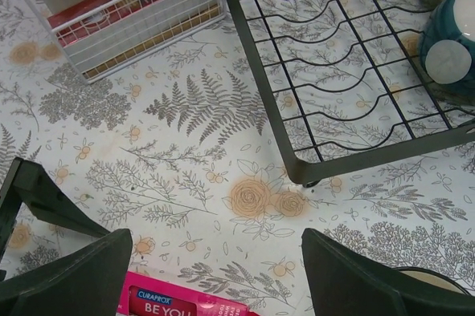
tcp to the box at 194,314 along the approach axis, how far 15 millimetres
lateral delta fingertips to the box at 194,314 19 millimetres left
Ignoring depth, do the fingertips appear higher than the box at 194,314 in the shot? yes
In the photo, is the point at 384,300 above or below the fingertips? below
